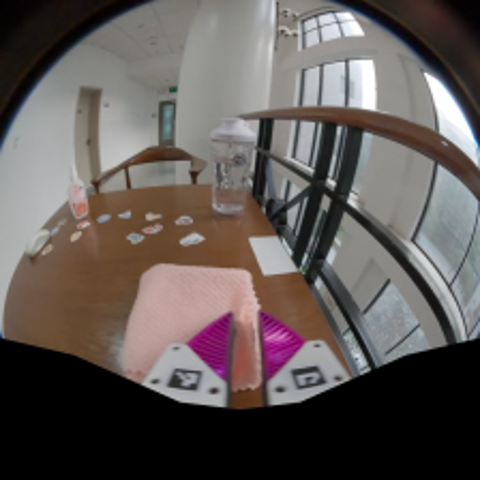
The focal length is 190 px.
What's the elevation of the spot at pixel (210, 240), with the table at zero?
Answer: It's 0.0 centimeters up.
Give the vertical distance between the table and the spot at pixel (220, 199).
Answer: Its height is 4.5 centimeters.
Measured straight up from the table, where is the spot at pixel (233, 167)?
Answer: It's 11.7 centimeters up.
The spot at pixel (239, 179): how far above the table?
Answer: It's 9.4 centimeters up.
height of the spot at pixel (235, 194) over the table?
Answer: It's 6.1 centimeters up.
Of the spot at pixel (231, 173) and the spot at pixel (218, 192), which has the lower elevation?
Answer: It's the spot at pixel (218, 192).
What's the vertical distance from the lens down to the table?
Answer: It's 19.7 centimeters up.
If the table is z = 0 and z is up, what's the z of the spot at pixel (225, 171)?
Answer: It's 10.9 centimeters up.
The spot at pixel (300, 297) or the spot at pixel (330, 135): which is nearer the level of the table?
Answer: It's the spot at pixel (300, 297).
